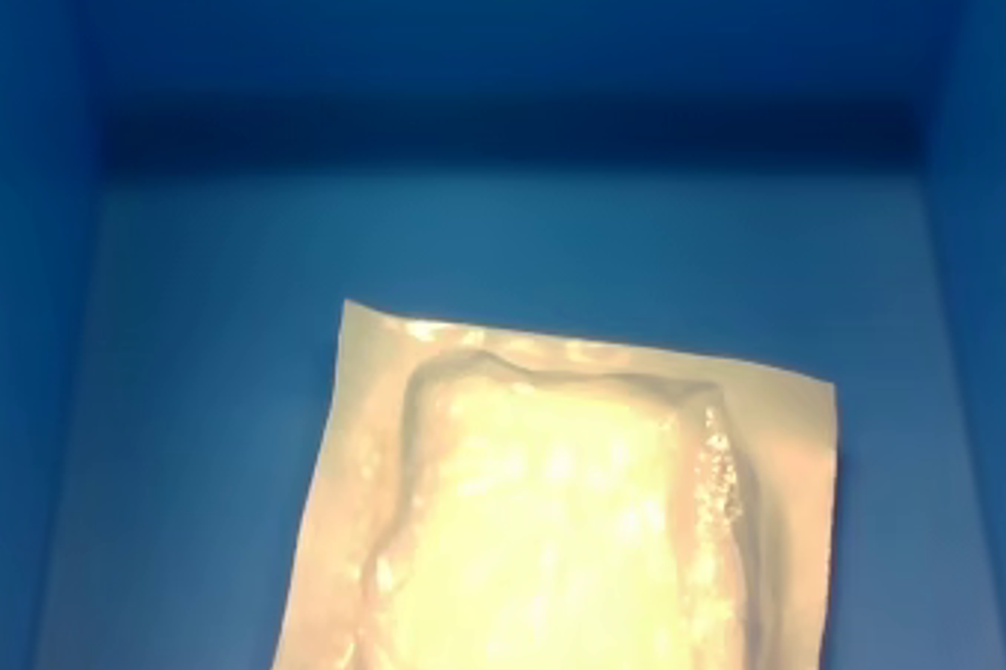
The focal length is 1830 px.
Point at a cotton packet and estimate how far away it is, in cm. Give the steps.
Position in the image: (565, 541)
Edge pixels: (297, 543), (823, 622)
Size in the image = √((823 − 297)² + (622 − 543)²) = 532 px
True size ≈ 6.9 cm
Depth = focal length × true size / size in the image = 1830 × 6.9 / 532 = 23.7 cm
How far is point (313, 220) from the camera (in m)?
0.284
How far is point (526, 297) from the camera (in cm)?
27.4
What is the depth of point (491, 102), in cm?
29.2
